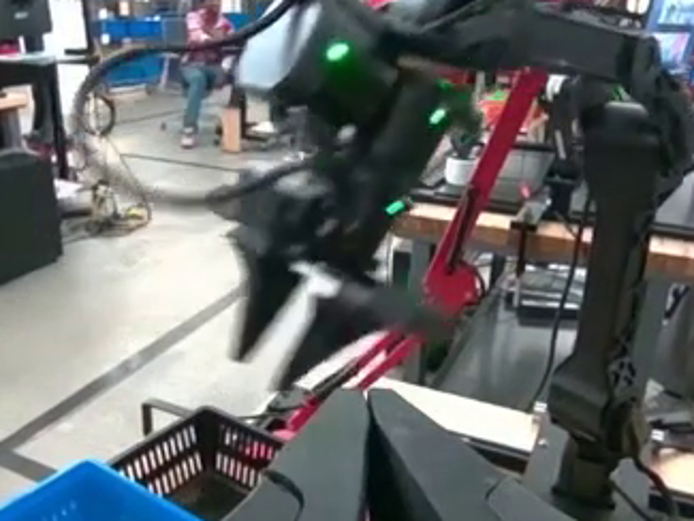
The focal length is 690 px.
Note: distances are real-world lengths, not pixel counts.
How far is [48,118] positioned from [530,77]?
416.2cm

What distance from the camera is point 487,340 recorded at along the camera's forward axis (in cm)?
274.3

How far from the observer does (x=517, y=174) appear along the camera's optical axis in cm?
198.1

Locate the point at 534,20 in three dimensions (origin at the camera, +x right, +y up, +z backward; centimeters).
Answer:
(10.5, 13.5, -40.4)

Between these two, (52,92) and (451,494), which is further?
(52,92)

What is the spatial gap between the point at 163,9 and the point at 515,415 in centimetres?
515.4

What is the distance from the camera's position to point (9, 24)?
388.4cm

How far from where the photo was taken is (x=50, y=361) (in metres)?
2.742

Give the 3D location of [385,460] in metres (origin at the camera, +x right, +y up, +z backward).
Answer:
(0.005, -0.025, -0.084)

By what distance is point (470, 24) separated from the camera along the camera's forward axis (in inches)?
14.98

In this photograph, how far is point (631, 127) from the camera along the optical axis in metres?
0.498

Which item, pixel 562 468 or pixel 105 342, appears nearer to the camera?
pixel 562 468

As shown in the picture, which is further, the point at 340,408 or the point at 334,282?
the point at 334,282

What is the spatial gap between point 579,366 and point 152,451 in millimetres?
409

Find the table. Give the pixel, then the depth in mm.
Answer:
(677, 257), 1615 mm

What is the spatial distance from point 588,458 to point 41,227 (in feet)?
11.380

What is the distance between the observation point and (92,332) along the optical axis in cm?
300.7

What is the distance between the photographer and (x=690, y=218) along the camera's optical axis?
173.9 cm
